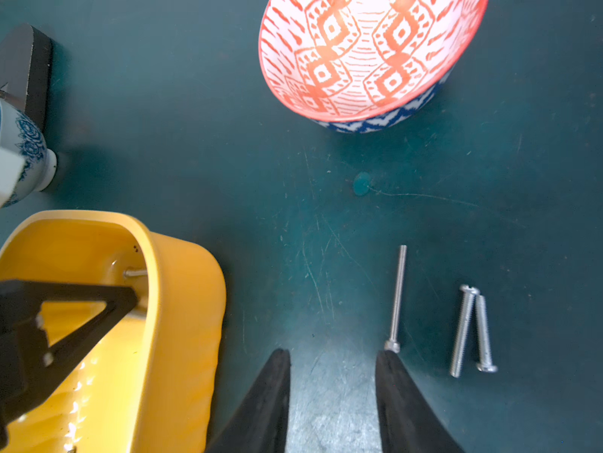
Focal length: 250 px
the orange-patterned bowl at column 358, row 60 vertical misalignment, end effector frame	10 cm up.
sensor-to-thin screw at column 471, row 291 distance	14 cm.
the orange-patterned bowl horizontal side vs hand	Right.
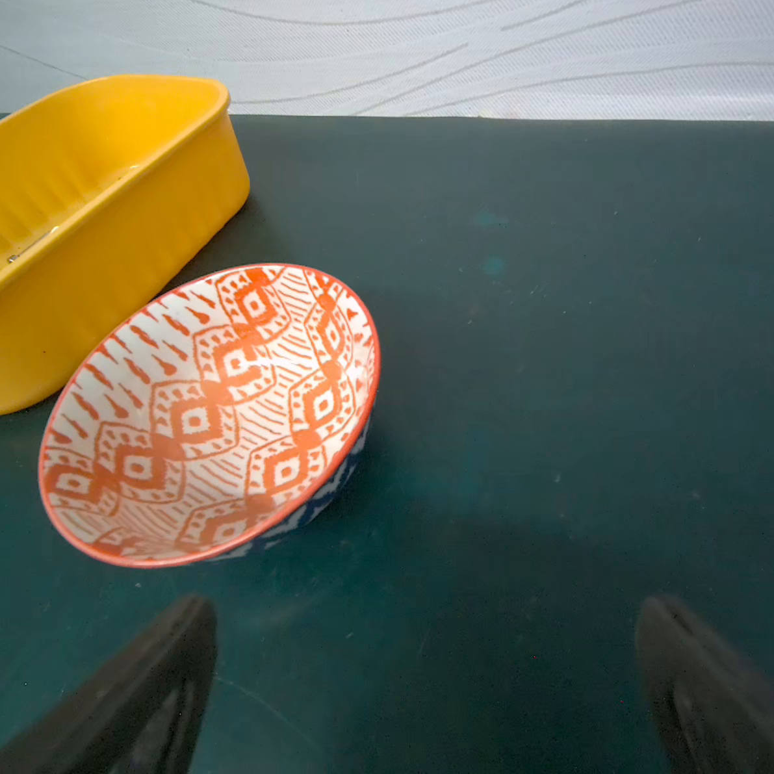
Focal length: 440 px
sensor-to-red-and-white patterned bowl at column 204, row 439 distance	19 cm.
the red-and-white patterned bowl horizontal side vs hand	Left.
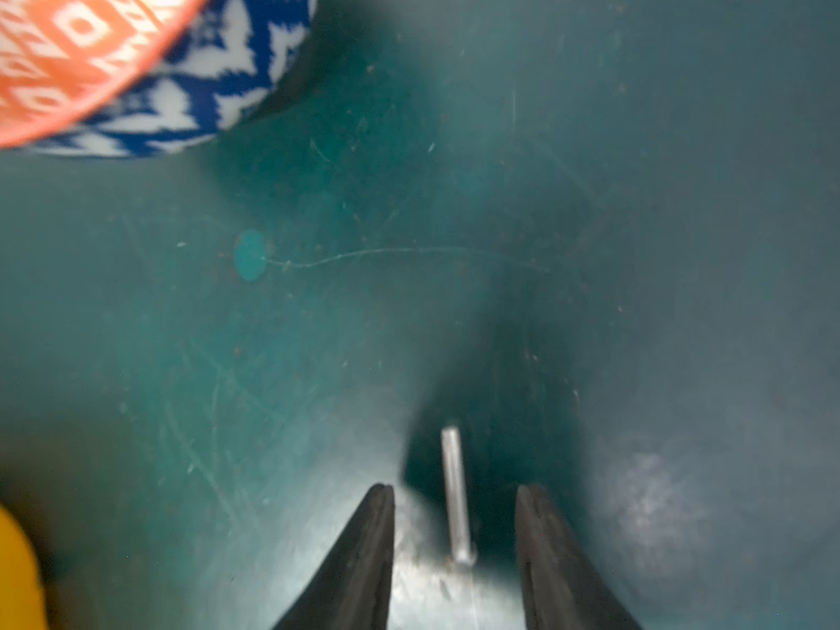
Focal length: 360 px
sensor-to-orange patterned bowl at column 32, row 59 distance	9 cm.
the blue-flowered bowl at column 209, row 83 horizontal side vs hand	Left.
